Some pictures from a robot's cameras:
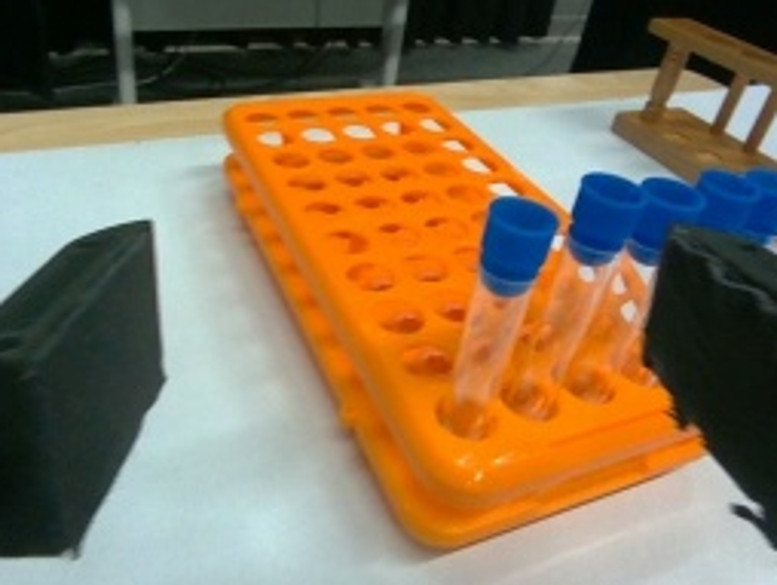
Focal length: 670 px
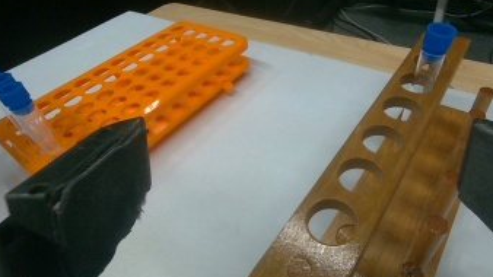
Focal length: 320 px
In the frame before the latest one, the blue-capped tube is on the right.
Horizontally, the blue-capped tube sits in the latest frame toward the left.
